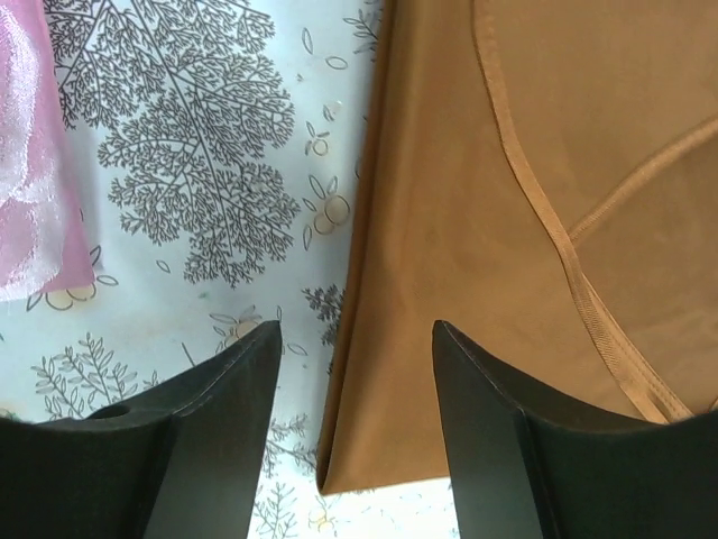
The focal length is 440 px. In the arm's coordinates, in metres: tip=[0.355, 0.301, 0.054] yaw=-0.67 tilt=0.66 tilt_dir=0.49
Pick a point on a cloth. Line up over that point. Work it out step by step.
Cloth: pixel (43, 249)
Spot straight below the gripper: (330, 298)
Gap right in the picture ≈ -0.093 m
Gap up in the picture ≈ 0.031 m
Picture right, in the arm's axes = (cos(yaw), sin(yaw)) = (cos(-0.67), sin(-0.67)) = (0.784, -0.621)
Picture up, in the arm's axes = (-sin(yaw), cos(yaw)) = (0.621, 0.784)
Move = gap right × picture right + gap up × picture up = -0.093 × (0.784, -0.621) + 0.031 × (0.621, 0.784) = (-0.054, 0.082) m
Target = tip + move = (0.355, 0.301) + (-0.054, 0.082) = (0.301, 0.383) m
Length of the move = √((-0.054)² + 0.082²) = 0.098 m
Already lined up (within 0.02 m)? 0.098 ≥ 0.02, so no
